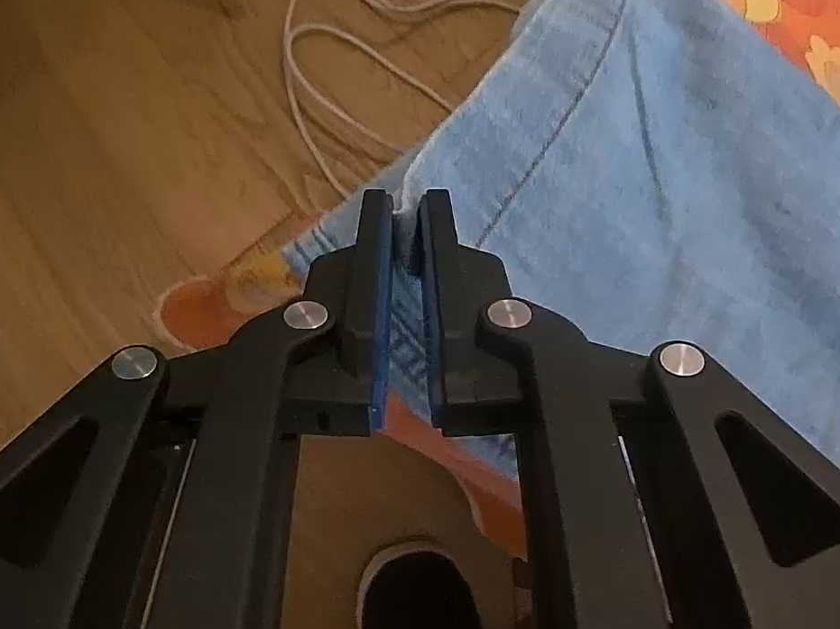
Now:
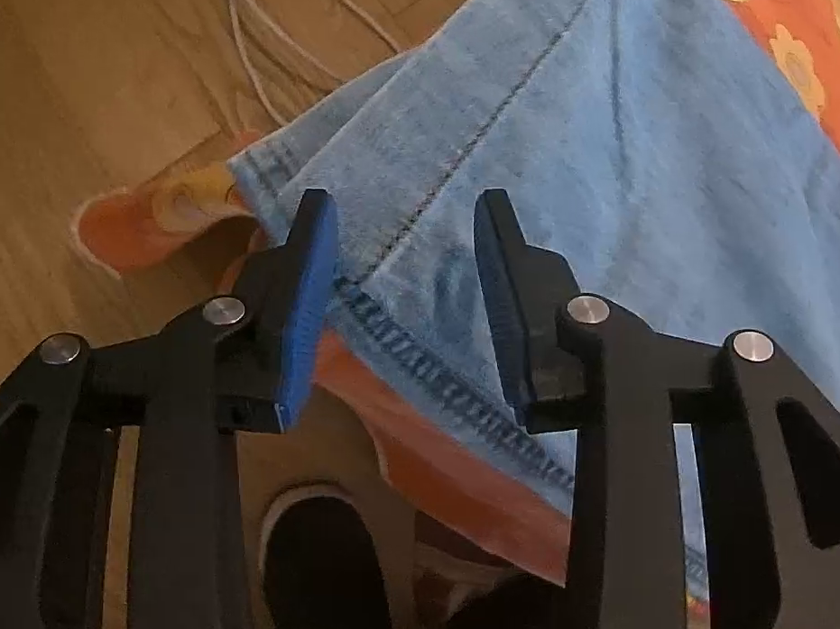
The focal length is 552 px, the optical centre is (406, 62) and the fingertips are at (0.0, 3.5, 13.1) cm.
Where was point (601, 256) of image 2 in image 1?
[646, 294]
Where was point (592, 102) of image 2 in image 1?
[621, 150]
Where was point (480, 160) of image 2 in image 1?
[517, 213]
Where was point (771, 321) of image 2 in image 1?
[832, 337]
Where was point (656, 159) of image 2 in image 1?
[695, 195]
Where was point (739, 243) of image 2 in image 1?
[789, 265]
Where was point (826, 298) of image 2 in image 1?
out of view
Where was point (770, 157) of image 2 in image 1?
[813, 173]
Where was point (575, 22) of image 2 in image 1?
[595, 78]
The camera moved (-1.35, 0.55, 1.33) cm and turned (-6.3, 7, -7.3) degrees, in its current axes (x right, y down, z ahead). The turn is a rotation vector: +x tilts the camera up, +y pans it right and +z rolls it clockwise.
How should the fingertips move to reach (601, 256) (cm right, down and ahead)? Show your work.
In image 1: (646, 294)
Lens distortion: too large to triangulate
Estimated depth ≈ 15.4 cm
Right of the camera ≈ 6.0 cm
Down from the camera ≈ 5.9 cm
Offset = (right, down, depth) − fingertips = (6.0, 5.9, 15.4) − (0.0, 3.5, 13.1) = (6.0, 2.4, 2.3) cm
Between the fingers? no
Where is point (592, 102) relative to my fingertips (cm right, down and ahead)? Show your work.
In image 1: (621, 150)
Lens distortion: small
Corrected for the turn = (621, 150) rotated by (6.3, -7, 7.3) degrees = (536, 108)
Shift in x = 536 − 592 = -56 px
Pixels from centre = 536 − 406 = 130 px
Depth = (focal length × move right − pixels from centre × move ahead) ÷ shift = (552 × (-1.35) − 130 × 1.33) ÷ (-56) = (-745.2 − 172.9) ÷ (-56) = -918.1 ÷ (-56) = 16.4 cm
Right of the camera ≈ 5.8 cm
Down from the camera ≈ 1.2 cm
Offset = (right, down, depth) − fingertips = (5.8, 1.2, 16.4) − (0.0, 3.5, 13.1) = (5.8, -2.3, 3.3) cm
Between the fingers? no
